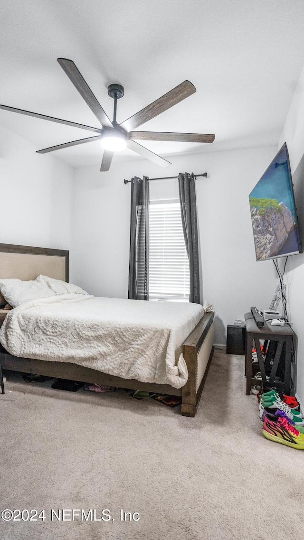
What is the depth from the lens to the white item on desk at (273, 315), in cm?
288.0
